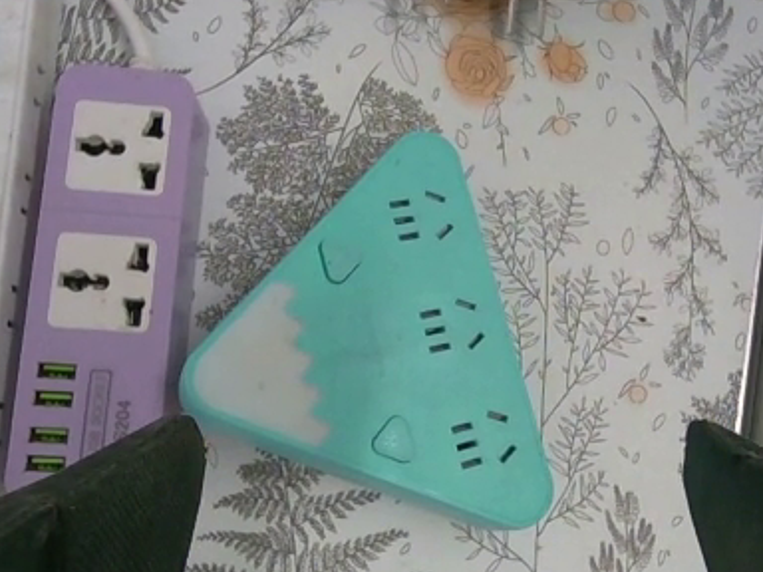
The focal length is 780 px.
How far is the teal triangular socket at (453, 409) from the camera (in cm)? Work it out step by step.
True span ≈ 12.8 cm
Edge pixels: (291, 251), (552, 505)
Apparent span = √((552 − 291)² + (505 − 251)²) = 364 px
Distance = focal length × true span / apparent span = 780 × 12.8 / 364 = 27.4 cm
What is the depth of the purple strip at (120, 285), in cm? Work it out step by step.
True span ≈ 5.4 cm
Edge pixels: (33, 273), (192, 295)
Apparent span = √((192 − 33)² + (295 − 273)²) = 161 px
Distance = focal length × true span / apparent span = 780 × 5.4 / 161 = 26.2 cm
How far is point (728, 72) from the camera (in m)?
0.348
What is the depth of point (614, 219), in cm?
33.0
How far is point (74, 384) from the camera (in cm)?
26.3
